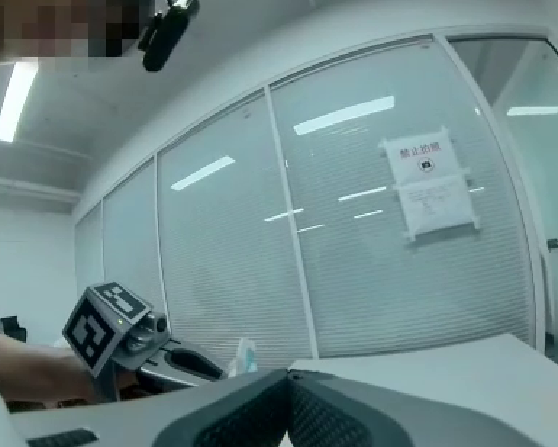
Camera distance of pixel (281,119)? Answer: 1.268m
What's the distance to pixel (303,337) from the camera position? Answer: 0.997m
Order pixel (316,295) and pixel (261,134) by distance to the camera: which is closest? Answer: Pixel (316,295)
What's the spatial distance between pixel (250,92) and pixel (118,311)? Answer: 1.547m
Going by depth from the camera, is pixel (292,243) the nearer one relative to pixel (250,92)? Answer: Yes
